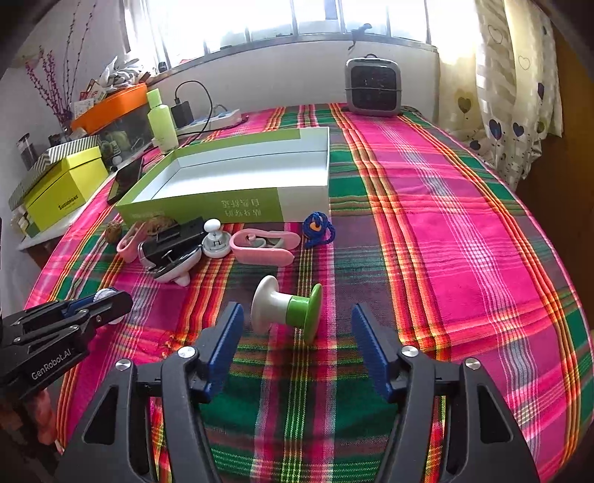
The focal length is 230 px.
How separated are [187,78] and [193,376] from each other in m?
0.806

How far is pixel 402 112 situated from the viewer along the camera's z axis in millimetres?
434

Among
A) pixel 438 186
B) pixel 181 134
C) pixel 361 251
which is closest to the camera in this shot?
pixel 361 251

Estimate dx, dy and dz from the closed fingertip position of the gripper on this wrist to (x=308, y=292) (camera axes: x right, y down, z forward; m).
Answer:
(0.007, -0.009, 0.016)

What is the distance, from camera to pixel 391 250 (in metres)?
0.158

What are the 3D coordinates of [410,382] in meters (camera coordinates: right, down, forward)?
(0.037, 0.043, 0.058)

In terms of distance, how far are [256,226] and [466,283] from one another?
175mm

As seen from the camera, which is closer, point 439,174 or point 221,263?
point 221,263

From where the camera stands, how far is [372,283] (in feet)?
0.468

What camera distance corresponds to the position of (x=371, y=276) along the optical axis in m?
0.146

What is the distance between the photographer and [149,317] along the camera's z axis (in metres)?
0.143

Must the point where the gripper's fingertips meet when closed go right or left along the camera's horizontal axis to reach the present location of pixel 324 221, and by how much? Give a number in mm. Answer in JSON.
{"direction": "right", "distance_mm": 19}

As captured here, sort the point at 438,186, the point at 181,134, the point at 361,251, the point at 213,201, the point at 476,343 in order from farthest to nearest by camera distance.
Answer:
the point at 181,134 > the point at 438,186 > the point at 213,201 > the point at 361,251 > the point at 476,343

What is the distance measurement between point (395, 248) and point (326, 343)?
87 millimetres

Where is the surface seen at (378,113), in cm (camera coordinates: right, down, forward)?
(17.6, -28.6, 39.8)

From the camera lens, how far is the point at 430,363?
0.064m

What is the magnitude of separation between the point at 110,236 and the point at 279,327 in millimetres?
229

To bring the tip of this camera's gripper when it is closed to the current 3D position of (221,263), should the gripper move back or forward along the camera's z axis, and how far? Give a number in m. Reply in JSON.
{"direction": "forward", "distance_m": 0.044}

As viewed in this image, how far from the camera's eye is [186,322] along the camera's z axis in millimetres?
138

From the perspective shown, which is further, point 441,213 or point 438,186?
point 438,186

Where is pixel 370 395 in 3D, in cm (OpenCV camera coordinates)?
(3.8, 7.4, 9.5)

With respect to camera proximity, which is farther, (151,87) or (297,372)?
(151,87)

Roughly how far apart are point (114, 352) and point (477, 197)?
14.69 inches

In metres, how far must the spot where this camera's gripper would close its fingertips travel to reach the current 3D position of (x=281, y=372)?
0.036

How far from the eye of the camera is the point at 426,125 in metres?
0.368

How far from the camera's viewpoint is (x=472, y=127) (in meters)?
0.460

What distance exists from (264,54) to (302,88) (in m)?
0.161
